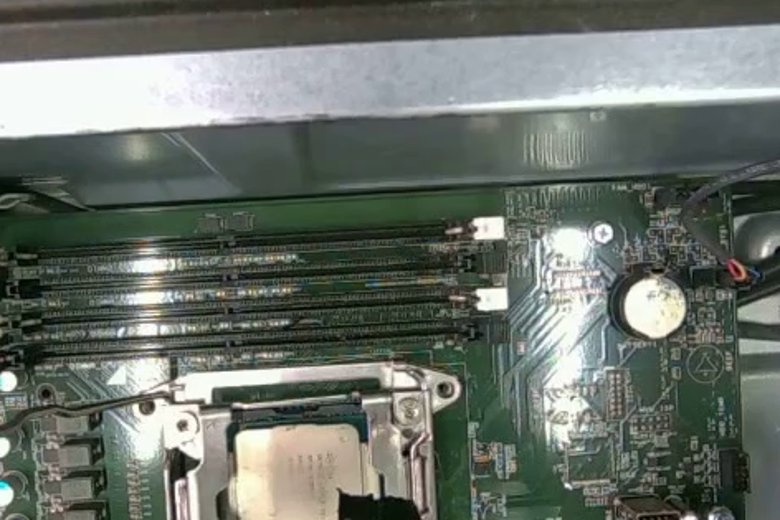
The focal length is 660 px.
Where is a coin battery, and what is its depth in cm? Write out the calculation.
Location: (648, 304)
Edges: (608, 302), (686, 302)
Span in pixels = 686 - 608 = 78 px
Actual span ~ 2.4 cm
Depth = focal length * actual span / span in pixels = 660 * 2.4 / 78 = 20.3 cm
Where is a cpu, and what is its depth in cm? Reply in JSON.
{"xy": [281, 491], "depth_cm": 20.2}
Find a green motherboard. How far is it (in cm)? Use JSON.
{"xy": [572, 413], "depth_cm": 21.2}
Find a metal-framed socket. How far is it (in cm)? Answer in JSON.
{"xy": [195, 491], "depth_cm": 20.3}
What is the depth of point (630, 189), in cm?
21.1
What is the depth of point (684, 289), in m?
0.21
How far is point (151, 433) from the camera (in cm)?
20.9
